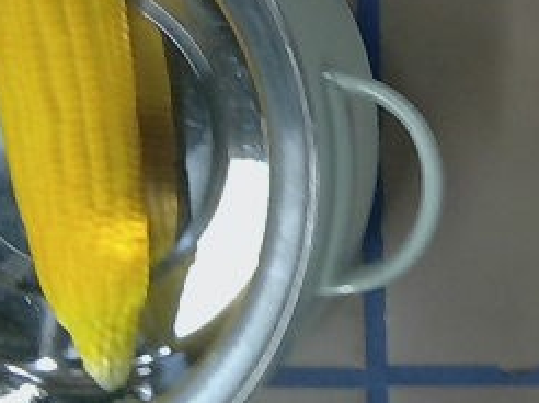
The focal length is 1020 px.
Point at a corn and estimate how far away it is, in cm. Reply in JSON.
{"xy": [53, 9], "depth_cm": 35.2}
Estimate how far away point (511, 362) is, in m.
0.445
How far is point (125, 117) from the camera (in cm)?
36.8
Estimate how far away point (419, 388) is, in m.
0.451
